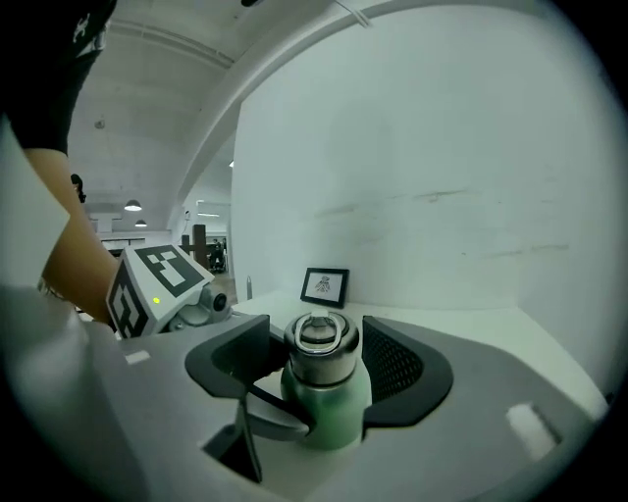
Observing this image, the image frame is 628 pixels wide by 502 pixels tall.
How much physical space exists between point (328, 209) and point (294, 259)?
22.6 centimetres

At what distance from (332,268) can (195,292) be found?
39.9 cm

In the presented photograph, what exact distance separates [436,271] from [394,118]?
1.429 ft

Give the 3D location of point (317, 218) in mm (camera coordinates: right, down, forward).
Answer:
(11, -95, 492)

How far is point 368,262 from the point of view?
0.402 meters

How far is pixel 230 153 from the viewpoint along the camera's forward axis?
128.02 inches

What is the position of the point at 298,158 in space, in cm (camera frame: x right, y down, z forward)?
(-5.9, -34.1, 52.4)

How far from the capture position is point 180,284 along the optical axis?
9.3 cm

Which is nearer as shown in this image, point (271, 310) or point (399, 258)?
point (399, 258)

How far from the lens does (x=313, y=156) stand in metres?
0.485

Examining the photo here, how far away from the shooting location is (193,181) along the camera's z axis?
7.131 feet

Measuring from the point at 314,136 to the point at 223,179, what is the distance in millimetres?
4657

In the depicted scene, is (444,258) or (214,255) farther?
(214,255)

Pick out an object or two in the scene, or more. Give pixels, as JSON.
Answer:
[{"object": "steel lid", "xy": [321, 346]}]

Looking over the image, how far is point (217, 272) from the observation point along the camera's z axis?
4.241 m

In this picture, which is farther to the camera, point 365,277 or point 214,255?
point 214,255

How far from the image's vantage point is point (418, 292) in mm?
327

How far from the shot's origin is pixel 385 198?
364 mm
